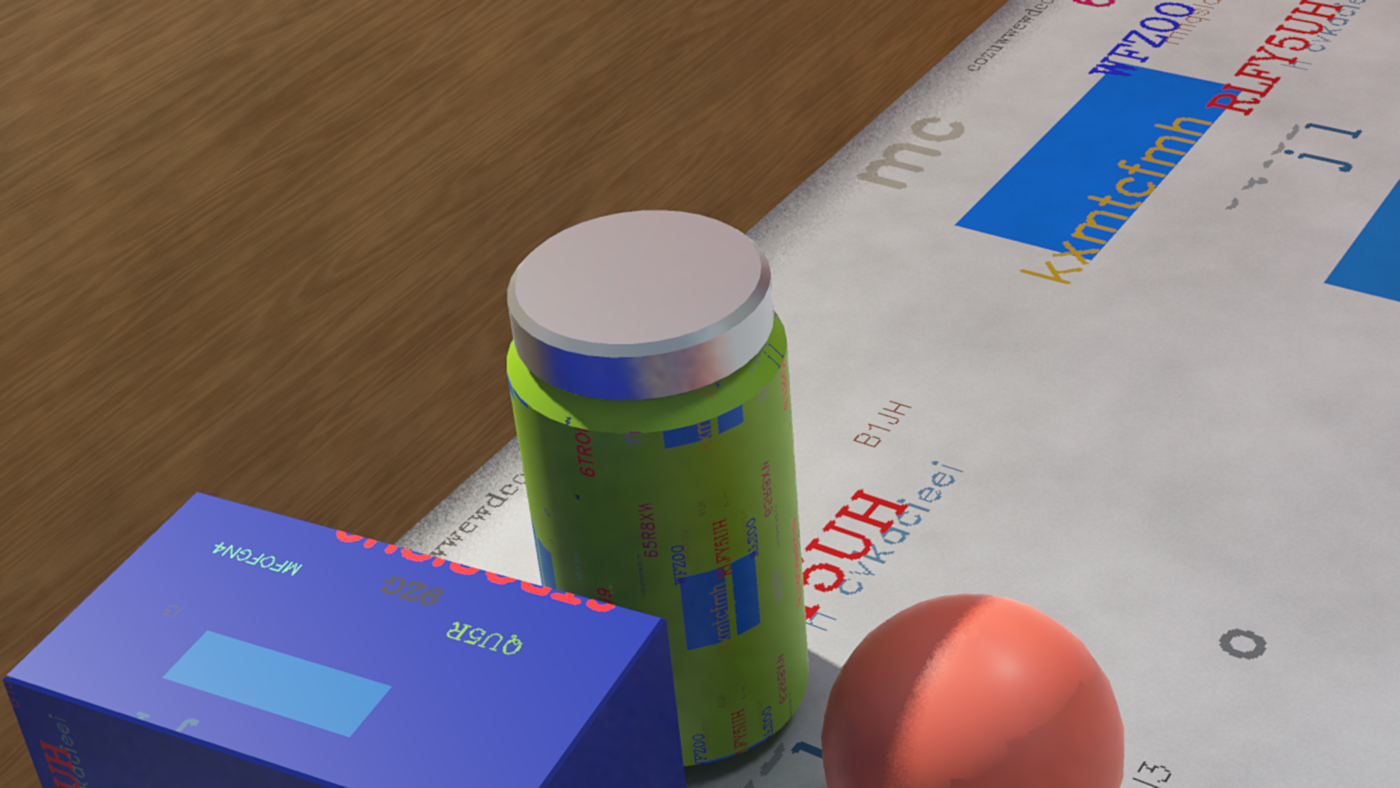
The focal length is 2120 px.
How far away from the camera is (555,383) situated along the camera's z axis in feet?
1.49

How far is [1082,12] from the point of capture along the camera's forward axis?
83.4cm

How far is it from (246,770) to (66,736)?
4.9 centimetres

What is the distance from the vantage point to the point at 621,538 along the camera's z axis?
1.542ft

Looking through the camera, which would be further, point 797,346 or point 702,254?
point 797,346

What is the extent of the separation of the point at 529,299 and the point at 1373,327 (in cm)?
30.4

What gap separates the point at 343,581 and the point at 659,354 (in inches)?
3.31

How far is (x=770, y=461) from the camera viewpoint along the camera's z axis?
1.555ft

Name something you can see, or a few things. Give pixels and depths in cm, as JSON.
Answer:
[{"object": "jar", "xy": [668, 455], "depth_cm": 45.6}]

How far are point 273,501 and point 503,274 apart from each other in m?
0.17

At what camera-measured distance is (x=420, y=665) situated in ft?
1.41

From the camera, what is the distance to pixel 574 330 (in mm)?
450

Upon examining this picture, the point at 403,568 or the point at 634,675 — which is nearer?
the point at 634,675

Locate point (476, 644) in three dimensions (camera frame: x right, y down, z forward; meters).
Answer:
(-0.046, 0.051, 0.434)

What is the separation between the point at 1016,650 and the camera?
1.468 feet

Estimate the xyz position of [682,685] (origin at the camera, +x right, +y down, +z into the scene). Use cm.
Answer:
(-0.4, 6.8, 49.5)

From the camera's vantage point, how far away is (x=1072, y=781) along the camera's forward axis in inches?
17.40

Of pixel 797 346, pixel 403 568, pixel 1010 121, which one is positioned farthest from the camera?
pixel 1010 121
